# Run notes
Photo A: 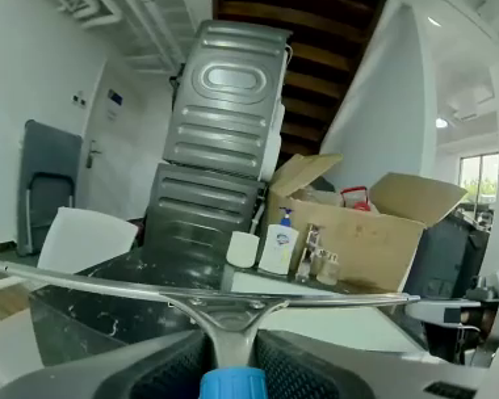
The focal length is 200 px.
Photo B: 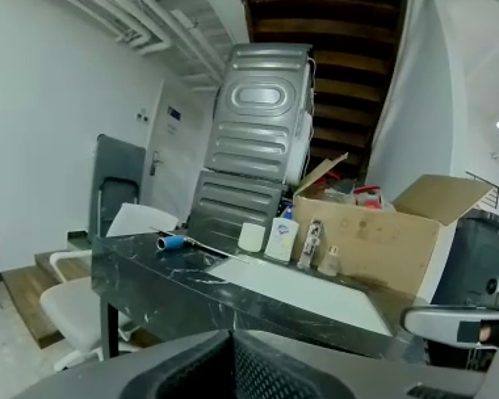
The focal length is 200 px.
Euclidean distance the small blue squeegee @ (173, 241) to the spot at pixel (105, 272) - 0.19 m
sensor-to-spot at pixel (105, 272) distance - 0.39 m
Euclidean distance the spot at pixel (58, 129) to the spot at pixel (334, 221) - 2.26 m
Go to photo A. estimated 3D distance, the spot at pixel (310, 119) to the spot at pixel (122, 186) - 2.83 m
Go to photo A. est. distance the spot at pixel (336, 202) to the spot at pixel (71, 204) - 2.30 m
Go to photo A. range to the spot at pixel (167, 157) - 0.92 m
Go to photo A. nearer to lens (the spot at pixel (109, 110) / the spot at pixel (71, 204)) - the spot at pixel (71, 204)
